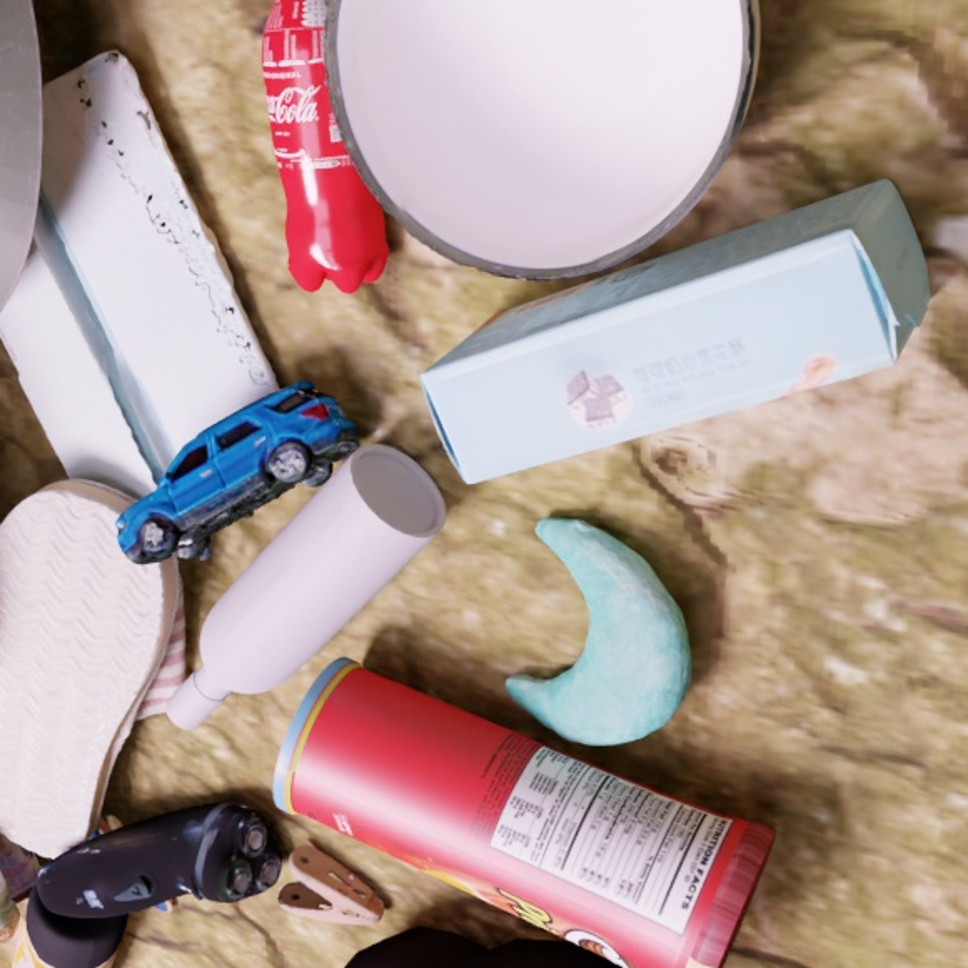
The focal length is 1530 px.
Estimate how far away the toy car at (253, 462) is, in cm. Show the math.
Opposite edges: (119, 546), (339, 408)
Physical size ≈ 11.8 cm
Size in pixels = √((339 − 119)² + (546 − 408)²) = 260 px
Distance = focal length × physical size ÷ size in pixels = 1530 × 11.8 ÷ 260 = 69.4 cm
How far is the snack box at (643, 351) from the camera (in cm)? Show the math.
Opposite edges: (437, 429), (925, 258)
Physical size ≈ 19.3 cm
Size in pixels = √((925 − 437)² + (429 − 258)²) = 517 px
Distance = focal length × physical size ÷ size in pixels = 1530 × 19.3 ÷ 517 = 57.1 cm
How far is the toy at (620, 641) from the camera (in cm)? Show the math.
Opposite edges: (586, 521), (586, 745)
Physical size ≈ 9.9 cm
Size in pixels = 745 − 521 = 224 px
Distance = focal length × physical size ÷ size in pixels = 1530 × 9.9 ÷ 224 = 67.6 cm
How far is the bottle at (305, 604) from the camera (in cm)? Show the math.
Opposite edges: (168, 719), (421, 467)
Physical size ≈ 17.2 cm
Size in pixels = √((421 − 168)² + (719 − 467)²) = 357 px
Distance = focal length × physical size ÷ size in pixels = 1530 × 17.2 ÷ 357 = 73.7 cm
